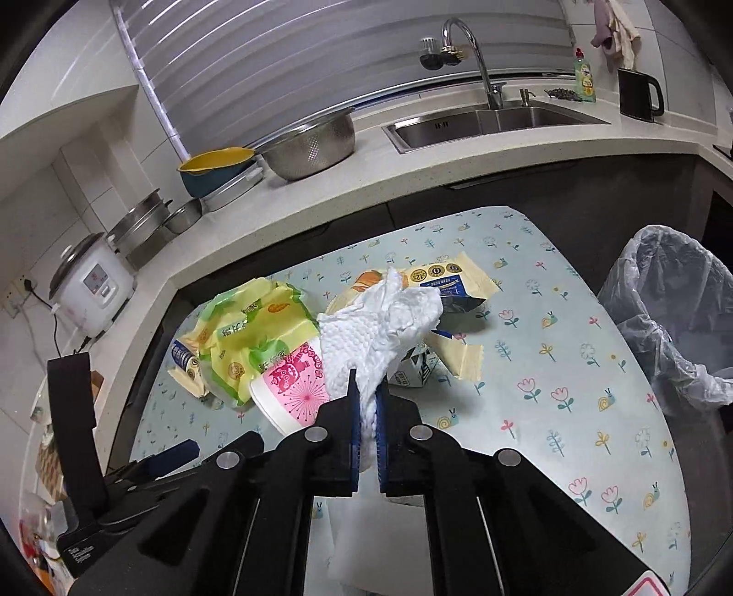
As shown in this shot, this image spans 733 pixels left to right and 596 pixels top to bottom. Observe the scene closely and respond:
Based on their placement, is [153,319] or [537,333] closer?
[537,333]

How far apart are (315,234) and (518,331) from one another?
382 millimetres

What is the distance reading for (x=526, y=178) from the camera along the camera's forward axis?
431mm

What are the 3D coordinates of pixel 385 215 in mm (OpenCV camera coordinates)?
(31, -165, 485)

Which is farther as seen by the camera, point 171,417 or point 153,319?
point 153,319

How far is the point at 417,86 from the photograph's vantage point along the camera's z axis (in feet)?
2.522

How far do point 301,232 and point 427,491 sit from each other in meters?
0.488

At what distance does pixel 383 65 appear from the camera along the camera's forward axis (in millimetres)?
712

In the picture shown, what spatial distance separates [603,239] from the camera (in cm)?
52.2

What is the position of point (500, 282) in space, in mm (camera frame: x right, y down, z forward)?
(144, -29, 288)

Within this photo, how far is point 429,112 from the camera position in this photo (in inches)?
31.08

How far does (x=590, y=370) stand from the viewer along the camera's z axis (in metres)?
0.183

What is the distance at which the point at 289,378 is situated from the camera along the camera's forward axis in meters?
0.239

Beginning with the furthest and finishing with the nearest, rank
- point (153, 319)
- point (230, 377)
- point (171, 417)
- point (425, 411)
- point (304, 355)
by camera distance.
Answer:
1. point (153, 319)
2. point (171, 417)
3. point (230, 377)
4. point (304, 355)
5. point (425, 411)

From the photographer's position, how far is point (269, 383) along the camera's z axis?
238mm

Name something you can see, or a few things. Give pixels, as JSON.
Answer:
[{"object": "clear bag", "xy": [664, 312]}]

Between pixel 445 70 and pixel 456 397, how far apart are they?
3.514ft

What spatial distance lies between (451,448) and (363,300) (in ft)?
0.307
